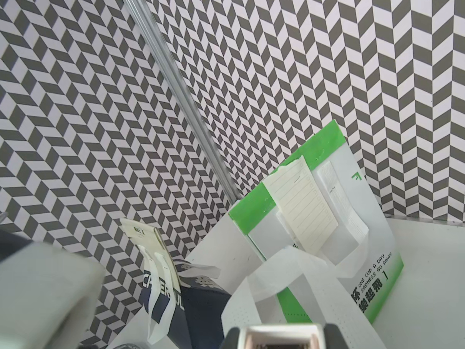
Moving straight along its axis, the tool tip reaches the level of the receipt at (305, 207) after 23.4 centimetres.
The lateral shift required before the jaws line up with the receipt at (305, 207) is 4.6 centimetres to the right.
